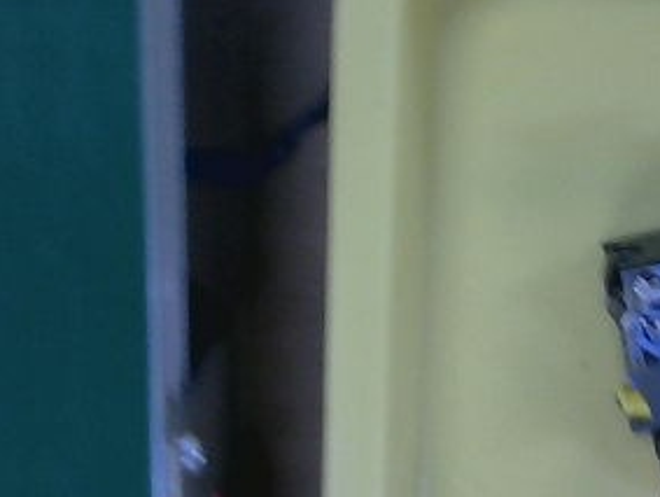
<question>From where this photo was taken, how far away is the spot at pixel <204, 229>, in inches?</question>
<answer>11.1 in</answer>
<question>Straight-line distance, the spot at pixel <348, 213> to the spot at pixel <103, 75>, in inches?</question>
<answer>2.8 in</answer>
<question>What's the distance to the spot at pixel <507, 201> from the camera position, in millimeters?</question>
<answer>271 mm</answer>
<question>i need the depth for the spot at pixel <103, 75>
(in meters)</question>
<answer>0.201 m</answer>
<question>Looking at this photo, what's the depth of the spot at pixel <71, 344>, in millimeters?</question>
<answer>215 mm</answer>
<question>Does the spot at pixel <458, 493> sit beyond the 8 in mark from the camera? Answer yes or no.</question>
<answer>Yes</answer>
